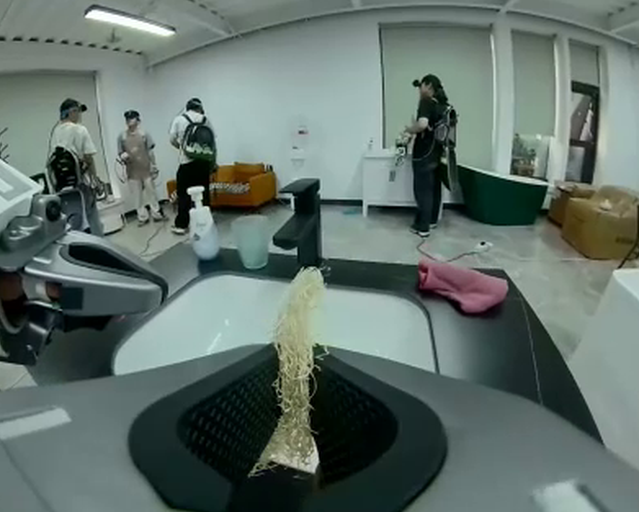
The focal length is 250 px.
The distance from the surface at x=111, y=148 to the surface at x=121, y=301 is 477 cm.
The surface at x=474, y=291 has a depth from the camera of 37 cm.
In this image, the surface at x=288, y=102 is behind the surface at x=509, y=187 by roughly 66 cm.
